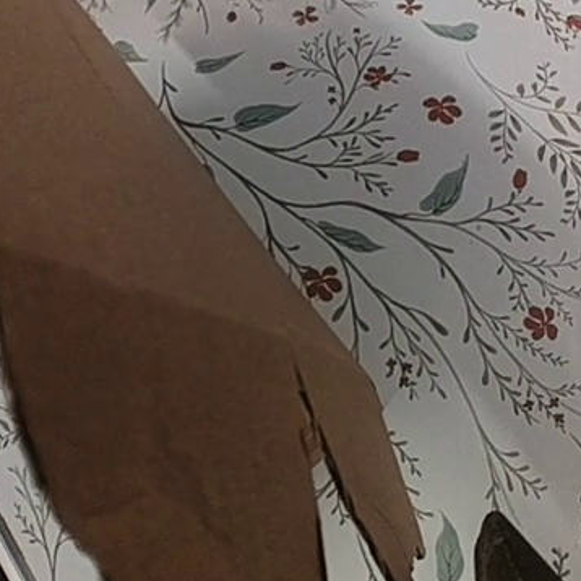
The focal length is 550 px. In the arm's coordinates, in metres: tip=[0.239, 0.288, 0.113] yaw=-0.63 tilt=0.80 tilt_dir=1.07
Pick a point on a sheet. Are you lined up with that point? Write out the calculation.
Sheet: at (528, 117)
Going straight down, the gripper lands at: (383, 499)
Gap right in the picture ≈ 0.072 m
Gap up in the picture ≈ 0.158 m
Picture right, in the arm's axes = (cos(yaw), sin(yaw)) = (cos(-0.63), sin(-0.63)) = (0.808, -0.589)
Picture up, in the arm's axes = (-sin(yaw), cos(yaw)) = (0.589, 0.808)
Move = gap right × picture right + gap up × picture up = 0.072 × (0.808, -0.589) + 0.158 × (0.589, 0.808) = (0.151, 0.085) m
Target = tip + move = (0.239, 0.288) + (0.151, 0.085) = (0.390, 0.373) m
Length of the move = √(0.151² + 0.085²) = 0.173 m
Lined up (within 0.02 m)? 0.173 ≥ 0.02, so no
